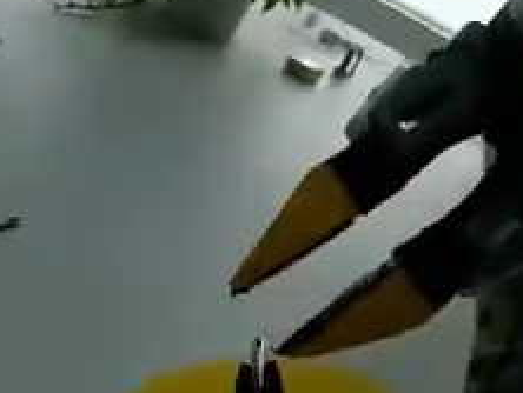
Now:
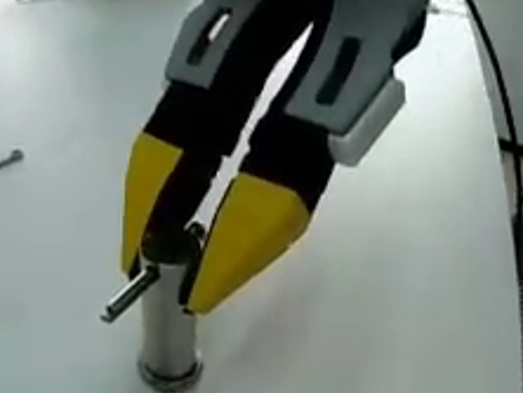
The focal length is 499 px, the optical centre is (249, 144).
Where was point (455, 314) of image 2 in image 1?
out of view
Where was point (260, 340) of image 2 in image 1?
out of view
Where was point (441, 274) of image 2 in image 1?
out of view
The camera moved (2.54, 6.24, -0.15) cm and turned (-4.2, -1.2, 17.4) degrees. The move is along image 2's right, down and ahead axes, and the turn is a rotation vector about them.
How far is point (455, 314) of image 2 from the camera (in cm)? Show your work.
In image 1: out of view, so can't triangulate
Depth: about 22.6 cm
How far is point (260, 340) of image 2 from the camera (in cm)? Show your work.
In image 1: out of view, so can't triangulate
Depth: about 20.3 cm
